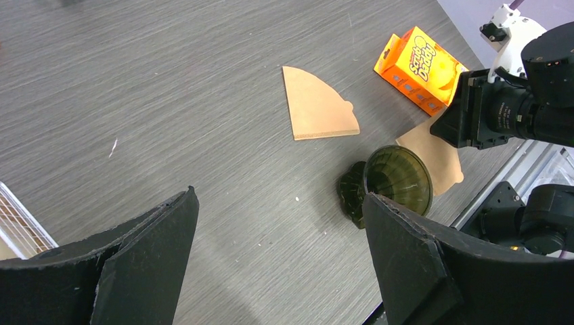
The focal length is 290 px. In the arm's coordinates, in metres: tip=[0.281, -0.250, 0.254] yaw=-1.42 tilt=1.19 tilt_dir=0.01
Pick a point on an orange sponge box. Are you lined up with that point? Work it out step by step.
Orange sponge box: at (417, 67)
Where the gripper would land, going straight down: (224, 230)
Error right in the image ≈ 0.298 m
Error up in the image ≈ 0.267 m
Image right, in the arm's axes = (cos(yaw), sin(yaw)) = (cos(-1.42), sin(-1.42)) = (0.150, -0.989)
Image up, in the arm's axes = (-sin(yaw), cos(yaw)) = (0.989, 0.150)
Move = error right × image right + error up × image up = 0.298 × (0.150, -0.989) + 0.267 × (0.989, 0.150) = (0.309, -0.255) m
Goal = tip + move = (0.281, -0.250) + (0.309, -0.255) = (0.590, -0.505) m
Distance to move = √(0.309² + (-0.255)²) = 0.401 m
Lined up (within 0.02 m)? 0.401 ≥ 0.02, so no
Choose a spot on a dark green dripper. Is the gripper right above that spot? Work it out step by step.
Dark green dripper: at (393, 176)
Where the gripper would land, going straight down: (224, 230)
Error right in the image ≈ 0.230 m
Error up in the image ≈ 0.076 m
Image right, in the arm's axes = (cos(yaw), sin(yaw)) = (cos(-1.42), sin(-1.42)) = (0.150, -0.989)
Image up, in the arm's axes = (-sin(yaw), cos(yaw)) = (0.989, 0.150)
Move = error right × image right + error up × image up = 0.230 × (0.150, -0.989) + 0.076 × (0.989, 0.150) = (0.110, -0.216) m
Goal = tip + move = (0.281, -0.250) + (0.110, -0.216) = (0.391, -0.466) m
Distance to move = √(0.110² + (-0.216)²) = 0.242 m
Lined up (within 0.02 m)? 0.242 ≥ 0.02, so no
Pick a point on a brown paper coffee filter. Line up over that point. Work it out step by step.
Brown paper coffee filter: at (321, 114)
Where the gripper would land, going straight down: (224, 230)
Error right in the image ≈ 0.139 m
Error up in the image ≈ 0.177 m
Image right, in the arm's axes = (cos(yaw), sin(yaw)) = (cos(-1.42), sin(-1.42)) = (0.150, -0.989)
Image up, in the arm's axes = (-sin(yaw), cos(yaw)) = (0.989, 0.150)
Move = error right × image right + error up × image up = 0.139 × (0.150, -0.989) + 0.177 × (0.989, 0.150) = (0.196, -0.111) m
Goal = tip + move = (0.281, -0.250) + (0.196, -0.111) = (0.477, -0.361) m
Distance to move = √(0.196² + (-0.111)²) = 0.225 m
Lined up before moving (within 0.02 m)? 0.225 ≥ 0.02, so no
